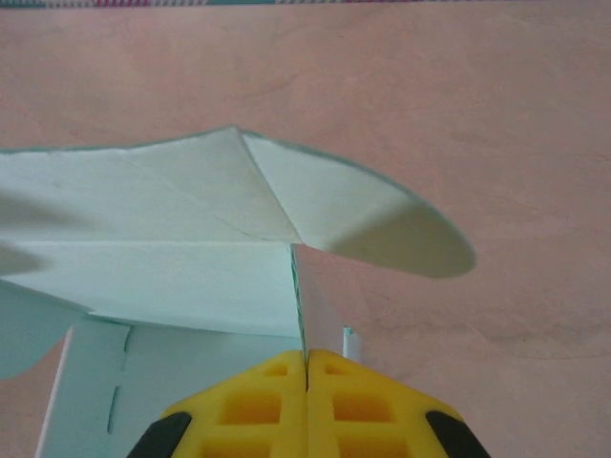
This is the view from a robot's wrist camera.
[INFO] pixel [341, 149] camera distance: 0.30 m.
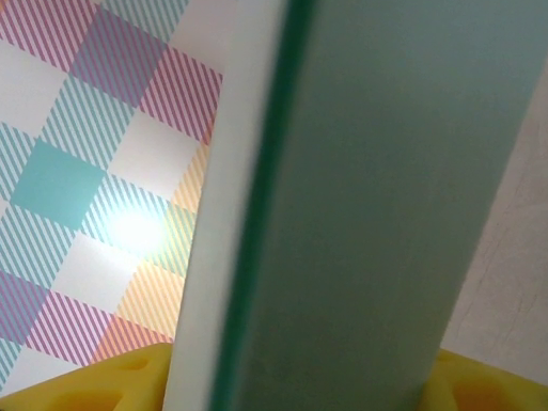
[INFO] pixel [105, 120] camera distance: 0.52 m.
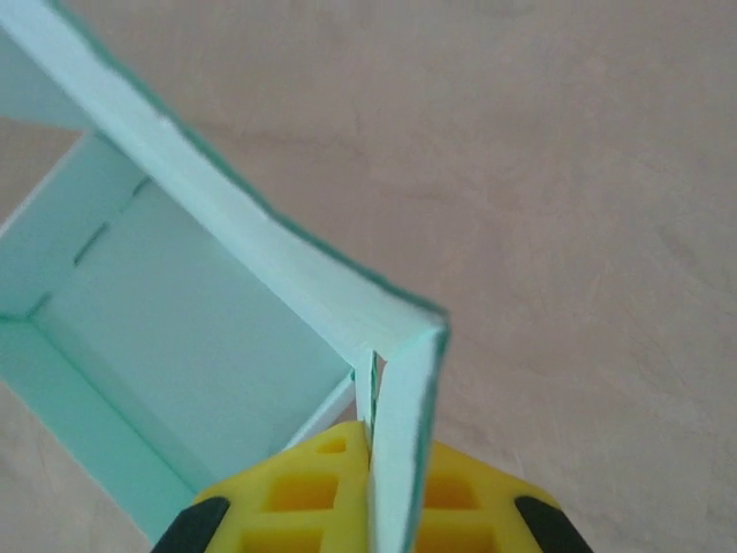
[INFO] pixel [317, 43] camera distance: 0.27 m.
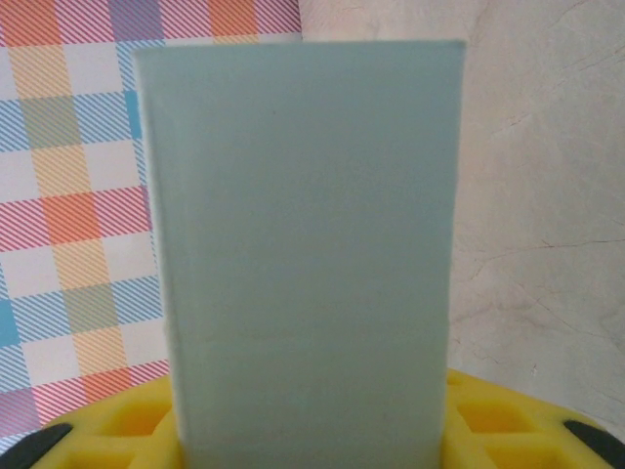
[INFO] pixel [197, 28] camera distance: 0.72 m.
